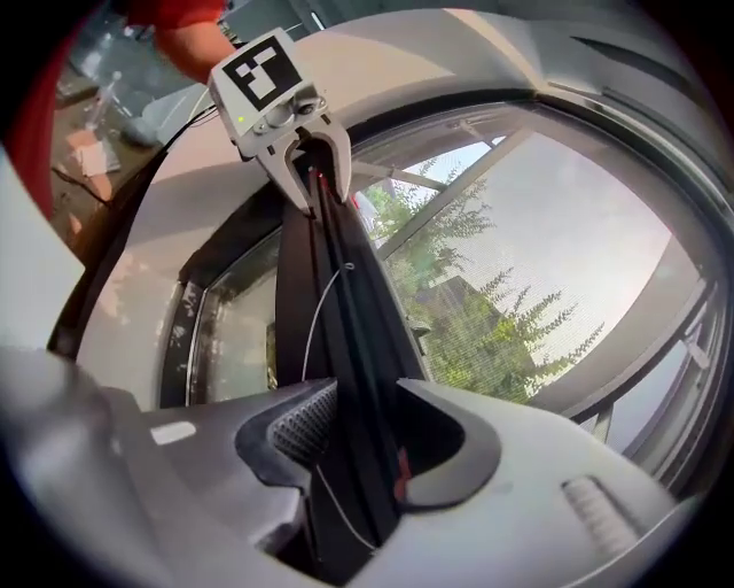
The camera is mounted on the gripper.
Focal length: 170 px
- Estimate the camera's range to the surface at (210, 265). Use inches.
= 19.8
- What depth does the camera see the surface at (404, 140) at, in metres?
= 0.339
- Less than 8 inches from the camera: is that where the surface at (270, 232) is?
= Nope
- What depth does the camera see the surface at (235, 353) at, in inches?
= 23.9
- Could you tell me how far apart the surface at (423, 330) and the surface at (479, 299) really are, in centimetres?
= 17.2
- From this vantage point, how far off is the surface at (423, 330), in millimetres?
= 471
